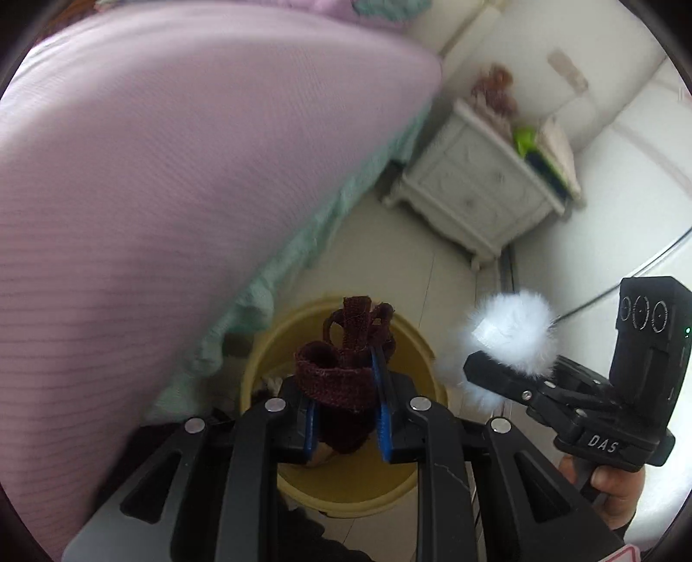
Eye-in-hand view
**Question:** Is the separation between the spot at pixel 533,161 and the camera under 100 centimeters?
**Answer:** Yes

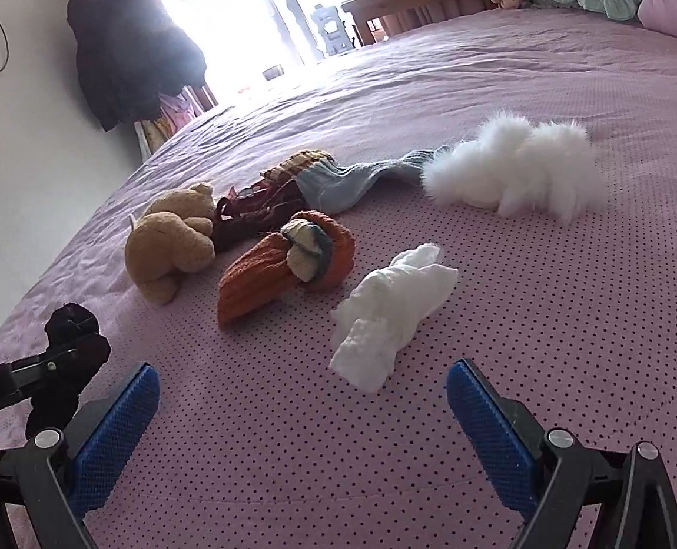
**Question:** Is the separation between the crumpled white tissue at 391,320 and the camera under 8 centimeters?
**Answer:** No

